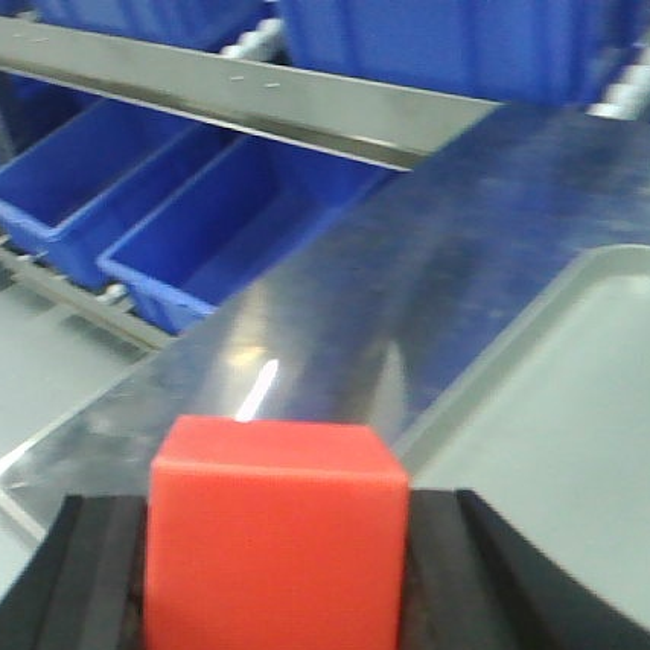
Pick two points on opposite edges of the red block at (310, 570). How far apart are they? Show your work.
Physical size ≈ 3.4 cm
Opposite edges: (145, 561), (402, 576)
Size in the image = √((402 − 145)² + (576 − 561)²) = 257 px
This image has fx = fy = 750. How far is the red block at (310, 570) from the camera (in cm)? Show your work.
Depth = focal length × physical size ÷ size in the image = 750 × 3.4 ÷ 257 = 9.9 cm
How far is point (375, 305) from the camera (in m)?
0.464
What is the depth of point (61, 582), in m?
0.093
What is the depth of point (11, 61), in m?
1.189
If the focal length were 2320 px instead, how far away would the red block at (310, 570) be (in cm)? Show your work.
Depth = focal length × physical size ÷ size in the image = 2320 × 3.4 ÷ 257 = 30.7 cm
